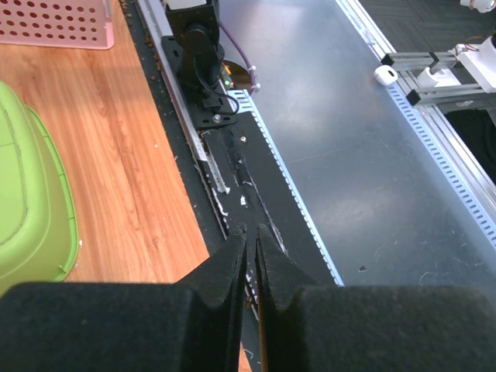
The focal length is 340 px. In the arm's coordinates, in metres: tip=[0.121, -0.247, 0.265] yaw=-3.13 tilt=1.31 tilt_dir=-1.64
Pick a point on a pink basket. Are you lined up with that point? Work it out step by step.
Pink basket: pixel (68, 23)
Where the gripper would land if it went straight down: (178, 295)
Offset right in the picture ≈ -0.183 m
Offset up in the picture ≈ 0.324 m
Picture right, in the arm's axes = (cos(yaw), sin(yaw)) = (cos(-3.13), sin(-3.13)) = (-1.000, -0.012)
Picture up, in the arm's axes = (-sin(yaw), cos(yaw)) = (0.012, -1.000)
Move = offset right · picture right + offset up · picture up = -0.183 · (-1.000, -0.012) + 0.324 · (0.012, -1.000) = (0.187, -0.322) m
New position = tip + move = (0.121, -0.247) + (0.187, -0.322) = (0.308, -0.569) m
Length of the move = √(0.187² + (-0.322)²) = 0.372 m
Lined up (within 0.02 m)? 0.372 ≥ 0.02, so no
